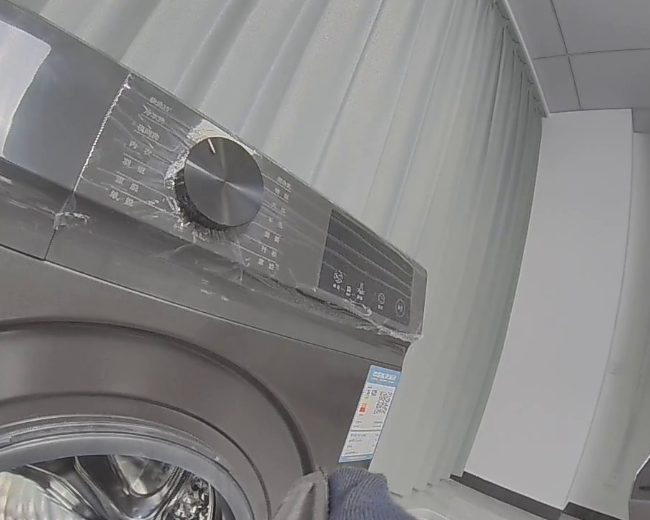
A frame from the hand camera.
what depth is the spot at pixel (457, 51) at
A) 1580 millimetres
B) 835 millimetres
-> A)
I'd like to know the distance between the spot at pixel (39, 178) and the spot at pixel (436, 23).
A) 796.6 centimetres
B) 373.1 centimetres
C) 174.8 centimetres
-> C)
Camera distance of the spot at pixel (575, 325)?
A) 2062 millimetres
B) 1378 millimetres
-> A)
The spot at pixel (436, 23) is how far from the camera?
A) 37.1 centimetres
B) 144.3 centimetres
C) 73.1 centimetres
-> B)
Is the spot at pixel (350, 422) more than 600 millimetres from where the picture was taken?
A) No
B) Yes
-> A)
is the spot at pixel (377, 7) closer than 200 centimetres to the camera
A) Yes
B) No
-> A)
